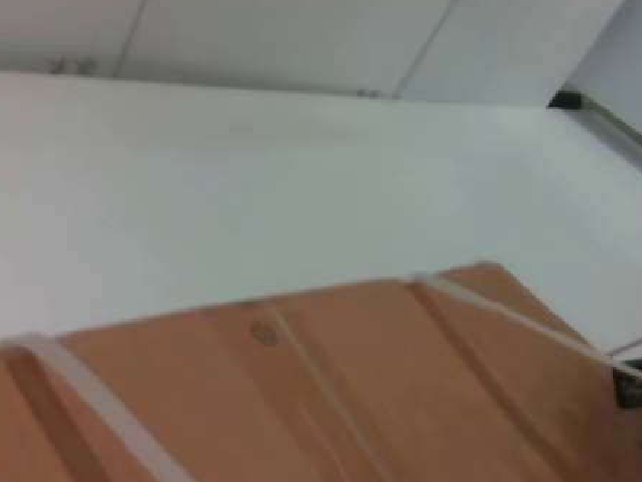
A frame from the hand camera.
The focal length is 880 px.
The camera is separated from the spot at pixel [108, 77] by 783 mm.
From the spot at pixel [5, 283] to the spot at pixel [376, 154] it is 493 mm.
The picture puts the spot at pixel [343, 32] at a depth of 939 mm.
